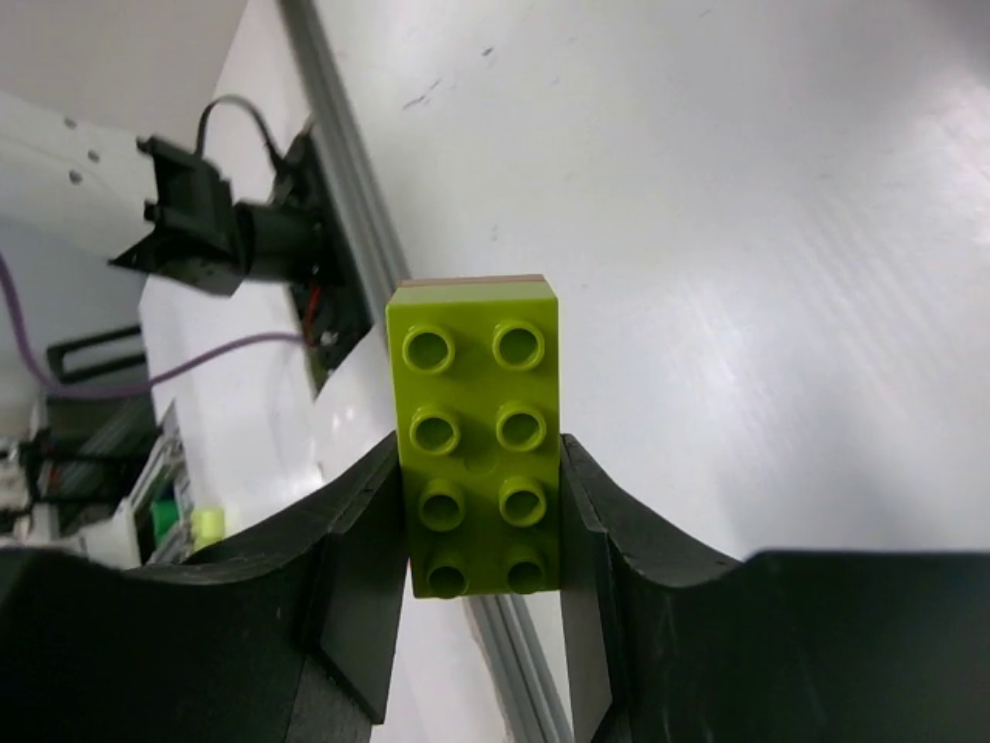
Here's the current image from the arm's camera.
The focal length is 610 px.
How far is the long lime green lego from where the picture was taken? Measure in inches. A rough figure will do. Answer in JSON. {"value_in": 5}
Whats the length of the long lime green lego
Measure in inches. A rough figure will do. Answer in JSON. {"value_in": 3}
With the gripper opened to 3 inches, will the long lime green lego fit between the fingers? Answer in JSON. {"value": true}
